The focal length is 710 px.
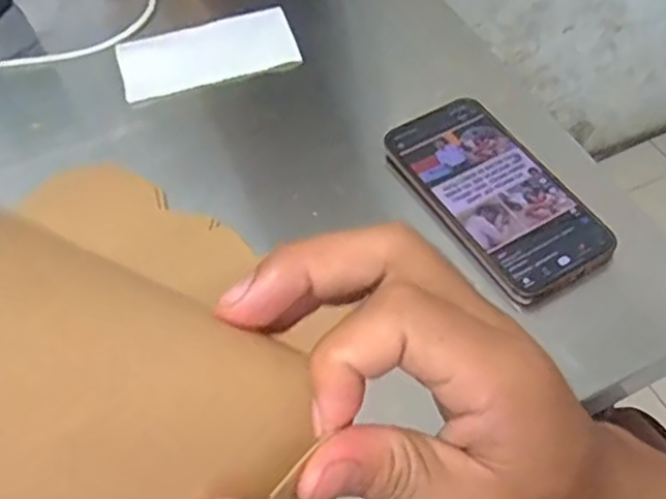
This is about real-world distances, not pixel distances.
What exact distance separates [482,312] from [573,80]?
1.312 meters

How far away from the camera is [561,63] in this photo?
1366mm

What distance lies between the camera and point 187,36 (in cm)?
60.4

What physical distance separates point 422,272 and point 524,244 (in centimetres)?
22.9

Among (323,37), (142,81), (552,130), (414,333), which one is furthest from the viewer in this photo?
(552,130)

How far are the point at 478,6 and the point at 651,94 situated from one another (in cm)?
52.7

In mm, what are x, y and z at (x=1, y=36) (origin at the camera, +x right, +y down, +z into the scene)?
(-273, -176, 669)

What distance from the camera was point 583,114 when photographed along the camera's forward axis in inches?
57.21

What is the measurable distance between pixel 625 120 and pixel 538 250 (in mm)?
1201

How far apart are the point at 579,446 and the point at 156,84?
1.500 feet

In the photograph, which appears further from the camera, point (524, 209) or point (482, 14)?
point (482, 14)

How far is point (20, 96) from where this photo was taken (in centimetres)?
70.7

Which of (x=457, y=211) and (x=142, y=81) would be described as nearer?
(x=457, y=211)

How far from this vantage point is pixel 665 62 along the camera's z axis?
4.663 ft

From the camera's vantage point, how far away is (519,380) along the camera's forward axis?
0.201 meters

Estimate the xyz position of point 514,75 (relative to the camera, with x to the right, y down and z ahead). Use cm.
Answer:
(34.4, -32.5, 132.5)

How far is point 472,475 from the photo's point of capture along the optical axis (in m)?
0.209

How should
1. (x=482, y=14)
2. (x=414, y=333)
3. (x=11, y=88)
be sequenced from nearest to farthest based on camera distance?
(x=414, y=333) → (x=11, y=88) → (x=482, y=14)

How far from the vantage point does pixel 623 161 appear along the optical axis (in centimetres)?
155.1

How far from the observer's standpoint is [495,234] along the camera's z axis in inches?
17.06

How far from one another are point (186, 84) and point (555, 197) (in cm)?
29.5

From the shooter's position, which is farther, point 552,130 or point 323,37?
point 552,130

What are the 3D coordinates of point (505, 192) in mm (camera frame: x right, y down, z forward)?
(112, -37, 453)
